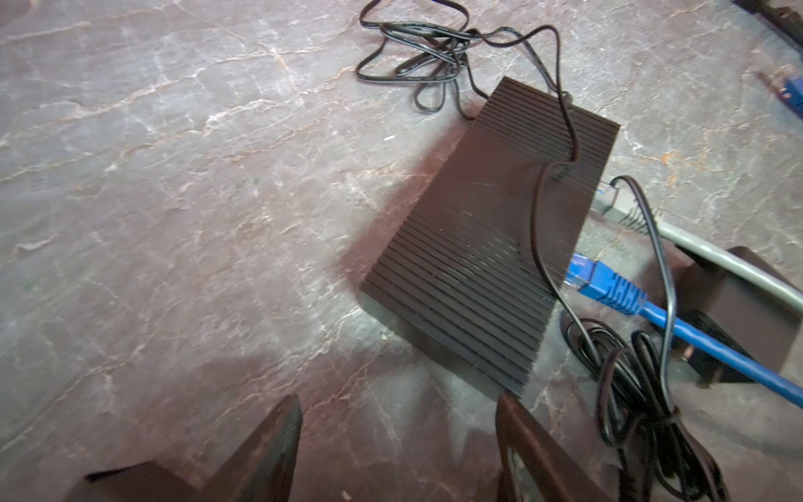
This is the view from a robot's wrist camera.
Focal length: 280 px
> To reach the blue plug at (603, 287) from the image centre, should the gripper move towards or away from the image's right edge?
Towards.
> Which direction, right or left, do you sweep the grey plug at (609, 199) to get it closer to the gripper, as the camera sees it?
Left.
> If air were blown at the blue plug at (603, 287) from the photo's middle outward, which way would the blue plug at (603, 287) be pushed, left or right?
Right.
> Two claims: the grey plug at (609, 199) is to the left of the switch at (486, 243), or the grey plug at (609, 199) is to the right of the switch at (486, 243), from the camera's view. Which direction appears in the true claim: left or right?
Right.
